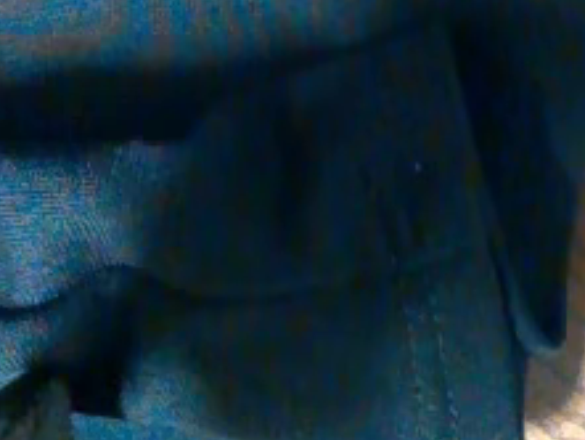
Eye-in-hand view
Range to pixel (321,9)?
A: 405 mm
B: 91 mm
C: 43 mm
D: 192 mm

B

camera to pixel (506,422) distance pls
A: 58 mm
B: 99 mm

B

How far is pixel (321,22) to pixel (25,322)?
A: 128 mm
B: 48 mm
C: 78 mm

B

